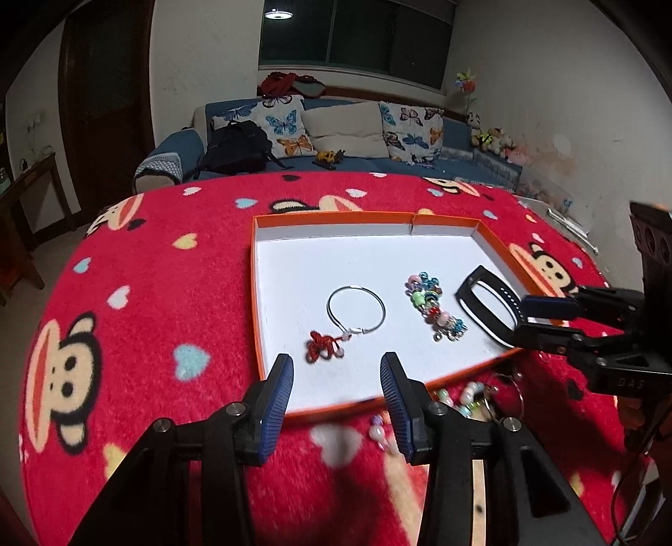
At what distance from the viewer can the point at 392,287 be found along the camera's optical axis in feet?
0.78

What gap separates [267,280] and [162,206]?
0.25 meters

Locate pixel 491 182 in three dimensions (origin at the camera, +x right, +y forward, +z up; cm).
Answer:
(120.2, 160.6, 85.6)

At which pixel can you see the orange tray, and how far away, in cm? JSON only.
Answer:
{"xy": [331, 219], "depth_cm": 26.5}

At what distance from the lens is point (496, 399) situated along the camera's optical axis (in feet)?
0.55

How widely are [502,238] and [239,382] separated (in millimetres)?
418

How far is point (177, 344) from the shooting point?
0.566 ft

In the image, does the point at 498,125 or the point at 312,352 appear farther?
the point at 498,125

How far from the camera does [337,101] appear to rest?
146.3cm

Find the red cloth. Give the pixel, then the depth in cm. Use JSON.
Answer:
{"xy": [147, 294], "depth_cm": 20.0}

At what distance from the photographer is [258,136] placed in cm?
117.5

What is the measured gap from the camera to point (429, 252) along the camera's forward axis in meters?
0.29

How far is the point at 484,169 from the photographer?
1.81m

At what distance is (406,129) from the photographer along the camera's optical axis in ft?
5.17

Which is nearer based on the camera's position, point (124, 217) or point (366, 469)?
point (366, 469)

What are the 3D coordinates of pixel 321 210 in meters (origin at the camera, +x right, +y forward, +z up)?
(-0.020, 0.325, 0.107)

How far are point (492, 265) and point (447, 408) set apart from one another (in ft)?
0.95

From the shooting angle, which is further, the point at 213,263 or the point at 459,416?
the point at 213,263

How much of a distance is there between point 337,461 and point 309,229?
8.49 inches
